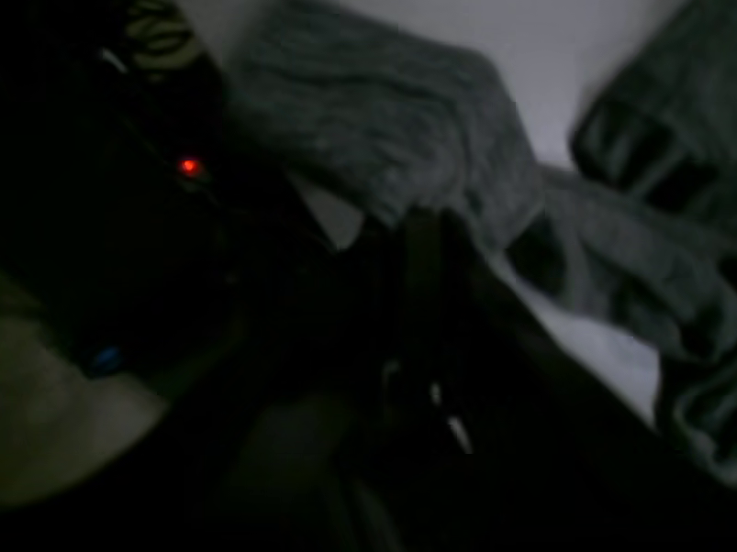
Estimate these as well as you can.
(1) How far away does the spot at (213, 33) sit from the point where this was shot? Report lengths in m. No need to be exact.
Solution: Approx. 0.12 metres
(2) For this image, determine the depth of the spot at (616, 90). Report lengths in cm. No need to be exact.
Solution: Approx. 16 centimetres
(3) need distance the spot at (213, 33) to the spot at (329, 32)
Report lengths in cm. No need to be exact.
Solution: Approx. 3 centimetres
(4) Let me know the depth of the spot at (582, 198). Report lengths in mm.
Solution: Approx. 181 millimetres
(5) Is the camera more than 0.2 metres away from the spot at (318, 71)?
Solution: Nope
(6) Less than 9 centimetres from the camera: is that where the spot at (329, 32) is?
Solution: Nope
